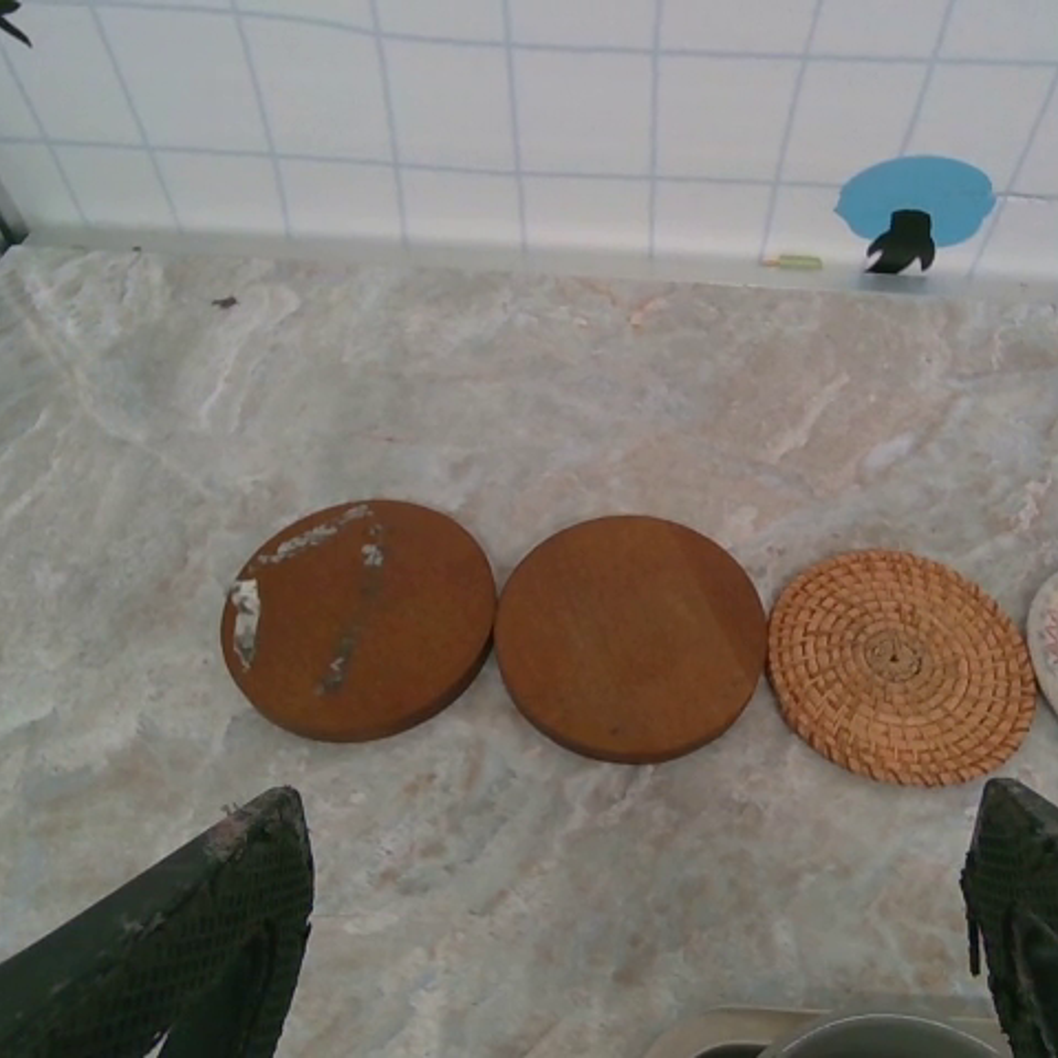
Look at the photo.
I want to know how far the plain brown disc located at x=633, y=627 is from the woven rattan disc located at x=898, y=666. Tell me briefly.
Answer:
It comes to 107 millimetres.
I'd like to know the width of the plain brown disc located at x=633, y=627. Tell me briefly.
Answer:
I'd put it at 107 millimetres.
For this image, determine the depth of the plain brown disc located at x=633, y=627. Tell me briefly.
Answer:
Close to 347 millimetres.
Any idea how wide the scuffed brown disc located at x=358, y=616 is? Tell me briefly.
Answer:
Something like 107 millimetres.
